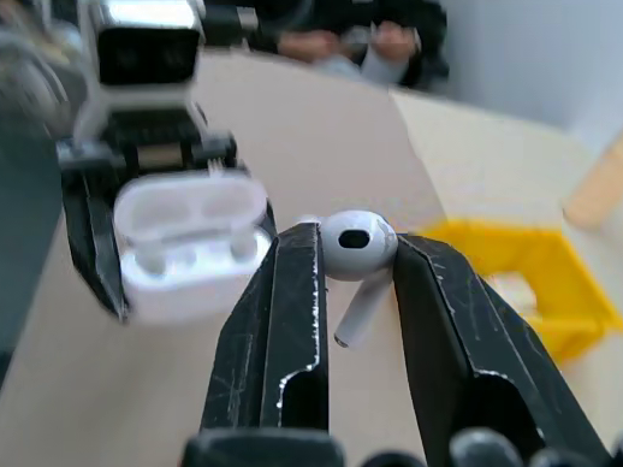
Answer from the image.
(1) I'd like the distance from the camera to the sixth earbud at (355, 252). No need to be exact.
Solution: Estimated at 9 cm.
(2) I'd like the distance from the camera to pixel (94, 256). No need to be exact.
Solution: Estimated at 17 cm.
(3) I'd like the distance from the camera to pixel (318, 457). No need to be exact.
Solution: Estimated at 5 cm.
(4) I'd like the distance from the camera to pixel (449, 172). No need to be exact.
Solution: Estimated at 61 cm.
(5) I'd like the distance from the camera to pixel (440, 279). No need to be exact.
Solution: Estimated at 7 cm.
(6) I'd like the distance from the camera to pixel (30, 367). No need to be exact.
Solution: Estimated at 30 cm.
